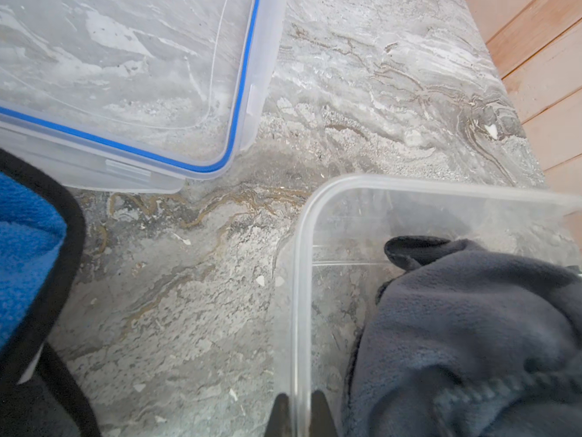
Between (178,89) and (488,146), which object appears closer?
(178,89)

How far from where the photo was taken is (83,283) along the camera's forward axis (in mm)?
142

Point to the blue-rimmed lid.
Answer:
(245, 84)

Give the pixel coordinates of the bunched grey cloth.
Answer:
(507, 334)

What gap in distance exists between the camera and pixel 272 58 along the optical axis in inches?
8.97

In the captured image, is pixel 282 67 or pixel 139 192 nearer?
pixel 139 192

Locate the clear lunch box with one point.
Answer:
(438,185)

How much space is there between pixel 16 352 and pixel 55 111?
0.387ft

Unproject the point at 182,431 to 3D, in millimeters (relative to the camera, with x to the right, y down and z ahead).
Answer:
(-51, 95, 137)

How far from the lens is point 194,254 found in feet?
0.539

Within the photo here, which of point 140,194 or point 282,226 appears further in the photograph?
point 282,226

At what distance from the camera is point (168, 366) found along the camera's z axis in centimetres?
14.4

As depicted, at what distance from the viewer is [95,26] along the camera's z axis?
182 millimetres

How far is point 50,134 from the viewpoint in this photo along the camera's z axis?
15.4 centimetres

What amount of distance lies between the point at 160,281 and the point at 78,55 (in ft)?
0.411

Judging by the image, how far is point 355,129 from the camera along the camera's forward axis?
240 mm

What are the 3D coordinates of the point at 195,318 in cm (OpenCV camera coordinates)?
(-5.0, 5.0, 15.5)

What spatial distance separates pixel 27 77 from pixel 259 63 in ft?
0.433

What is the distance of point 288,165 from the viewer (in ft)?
0.674

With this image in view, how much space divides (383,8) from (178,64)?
0.225 meters
